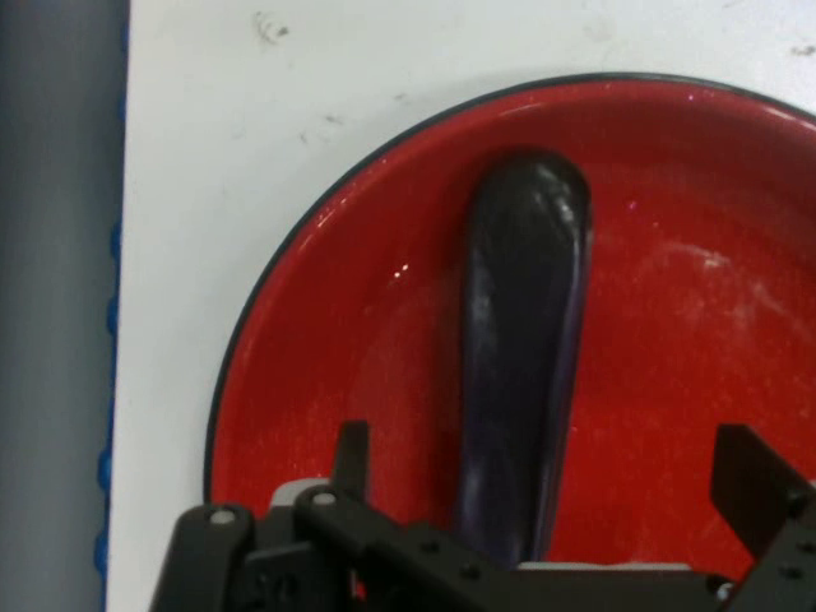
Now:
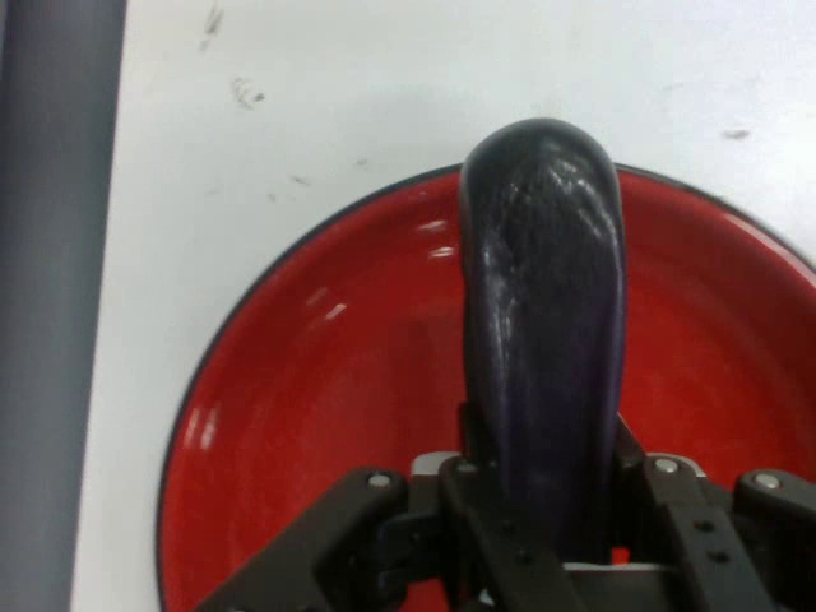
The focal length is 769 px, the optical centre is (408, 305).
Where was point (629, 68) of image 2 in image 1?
out of view
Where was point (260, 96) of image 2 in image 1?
[284, 30]
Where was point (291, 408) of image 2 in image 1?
[335, 362]
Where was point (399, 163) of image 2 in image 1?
[440, 96]
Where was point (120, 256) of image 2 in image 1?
[139, 209]
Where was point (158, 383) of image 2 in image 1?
[188, 342]
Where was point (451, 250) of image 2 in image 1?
hidden
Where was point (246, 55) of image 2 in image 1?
out of view
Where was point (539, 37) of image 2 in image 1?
out of view
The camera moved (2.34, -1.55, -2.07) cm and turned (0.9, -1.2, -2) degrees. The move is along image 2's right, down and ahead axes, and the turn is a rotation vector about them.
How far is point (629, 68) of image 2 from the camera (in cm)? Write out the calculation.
Same point in image 1: out of view, so can't triangulate
Depth ~ 29.4 cm
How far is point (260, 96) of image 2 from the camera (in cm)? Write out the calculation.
Same point in image 1: (284, 30)
Lens distortion: small
Corrected for the turn = (284, 30) rotated by (-0.9, 1.2, 2) degrees = (310, 41)
Disparity in y = 41 - 96 = -55 px
Pixels from centre = 41 - 305 = -264 px
Depth = (focal length * move down - pixels from centre * move ahead) / disparity = (769 * (-1.55) - (-264) * (-2.07)) / (-55) = (-1191.95 - 546.48) / (-55) = -1738.43 / (-55) = 31.6 cm
